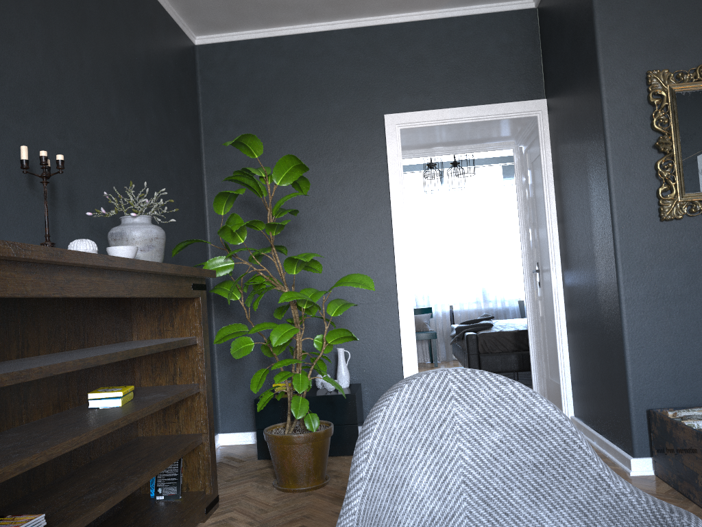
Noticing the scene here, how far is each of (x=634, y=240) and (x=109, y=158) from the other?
268 cm

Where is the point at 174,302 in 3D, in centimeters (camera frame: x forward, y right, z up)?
(303, -88, -15)

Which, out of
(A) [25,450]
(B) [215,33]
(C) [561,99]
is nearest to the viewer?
(A) [25,450]

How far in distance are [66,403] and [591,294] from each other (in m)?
2.81

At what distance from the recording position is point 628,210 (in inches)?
122

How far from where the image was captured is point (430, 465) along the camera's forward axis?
118 cm

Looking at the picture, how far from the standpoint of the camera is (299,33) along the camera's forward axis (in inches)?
176

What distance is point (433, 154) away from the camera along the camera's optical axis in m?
5.27

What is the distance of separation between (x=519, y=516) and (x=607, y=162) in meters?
2.42

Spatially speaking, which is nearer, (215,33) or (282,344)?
(282,344)

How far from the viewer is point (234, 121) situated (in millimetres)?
4483

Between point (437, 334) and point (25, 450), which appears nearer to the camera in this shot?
point (25, 450)

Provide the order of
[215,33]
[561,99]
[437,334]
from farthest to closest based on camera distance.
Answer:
[437,334] → [215,33] → [561,99]

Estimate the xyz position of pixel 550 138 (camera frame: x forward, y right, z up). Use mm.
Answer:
(4232, 1386, 939)

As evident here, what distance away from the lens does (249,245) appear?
444 centimetres

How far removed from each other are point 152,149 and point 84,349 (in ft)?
4.97

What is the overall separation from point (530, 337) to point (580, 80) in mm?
2357

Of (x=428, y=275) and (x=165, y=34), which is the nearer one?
(x=165, y=34)

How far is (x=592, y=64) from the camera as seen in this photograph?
3.24 m

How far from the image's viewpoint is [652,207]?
3.10 meters

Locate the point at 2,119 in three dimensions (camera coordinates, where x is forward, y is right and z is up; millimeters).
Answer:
(2224, -1275, 564)

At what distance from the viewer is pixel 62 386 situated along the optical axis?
2.40 metres

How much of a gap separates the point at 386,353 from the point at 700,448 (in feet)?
7.15
